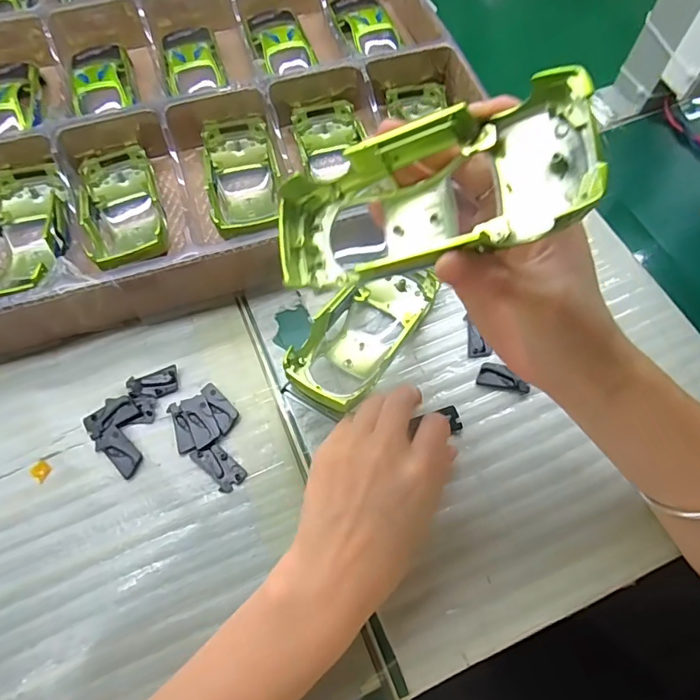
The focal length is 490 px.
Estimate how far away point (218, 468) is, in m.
0.302
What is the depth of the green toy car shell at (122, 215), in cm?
36.3
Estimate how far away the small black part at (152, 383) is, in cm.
32.8
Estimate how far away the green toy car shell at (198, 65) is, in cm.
42.4
